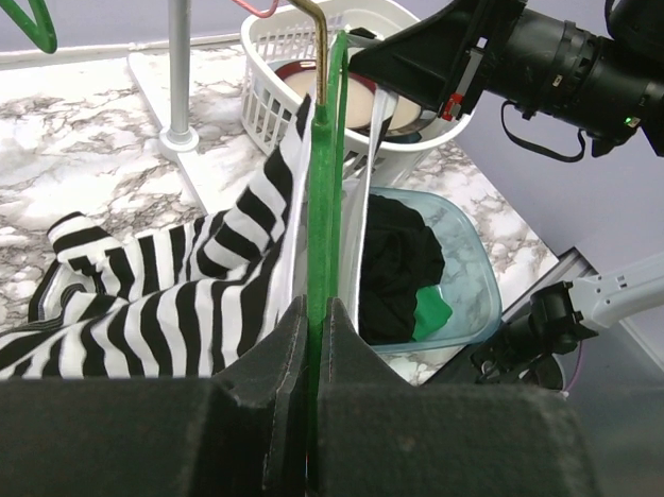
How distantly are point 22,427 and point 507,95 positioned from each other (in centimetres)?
32.2

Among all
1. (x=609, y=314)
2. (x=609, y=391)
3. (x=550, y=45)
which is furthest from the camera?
(x=609, y=391)

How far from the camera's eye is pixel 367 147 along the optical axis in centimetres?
55.8

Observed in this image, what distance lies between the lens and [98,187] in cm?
56.2

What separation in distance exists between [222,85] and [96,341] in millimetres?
508

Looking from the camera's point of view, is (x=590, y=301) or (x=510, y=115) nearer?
(x=590, y=301)

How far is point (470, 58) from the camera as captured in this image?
0.274 m

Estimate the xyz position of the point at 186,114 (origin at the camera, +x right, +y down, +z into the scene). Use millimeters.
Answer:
(-203, -188, 583)

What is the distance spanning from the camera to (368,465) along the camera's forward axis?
0.094ft

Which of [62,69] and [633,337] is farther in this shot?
[633,337]

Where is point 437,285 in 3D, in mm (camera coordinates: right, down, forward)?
(169, 59, 665)

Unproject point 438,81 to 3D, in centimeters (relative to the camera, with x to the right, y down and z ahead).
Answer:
(7.8, -12.3, 30.6)

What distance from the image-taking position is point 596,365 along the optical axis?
71.8 cm

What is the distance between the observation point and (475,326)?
0.607 m

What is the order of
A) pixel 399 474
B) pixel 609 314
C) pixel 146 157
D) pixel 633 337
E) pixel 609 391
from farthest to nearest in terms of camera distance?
1. pixel 633 337
2. pixel 609 391
3. pixel 146 157
4. pixel 609 314
5. pixel 399 474

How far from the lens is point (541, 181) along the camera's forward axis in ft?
2.785

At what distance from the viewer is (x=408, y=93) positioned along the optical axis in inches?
12.54

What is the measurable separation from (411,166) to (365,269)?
0.827ft

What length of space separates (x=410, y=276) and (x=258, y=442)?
49.3 centimetres

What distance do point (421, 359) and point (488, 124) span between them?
1.816 ft

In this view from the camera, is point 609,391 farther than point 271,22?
Yes

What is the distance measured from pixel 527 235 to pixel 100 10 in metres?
0.859

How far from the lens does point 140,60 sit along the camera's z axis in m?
0.689
